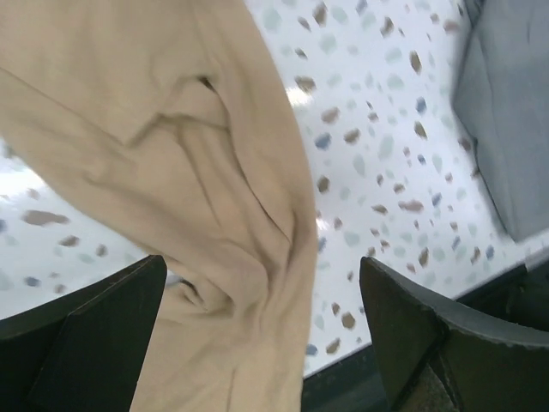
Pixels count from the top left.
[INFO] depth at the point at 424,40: 351 mm.
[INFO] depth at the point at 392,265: 360 mm.
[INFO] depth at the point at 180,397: 303 mm.
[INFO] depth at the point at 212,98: 288 mm.
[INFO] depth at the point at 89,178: 263 mm.
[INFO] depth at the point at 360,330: 354 mm.
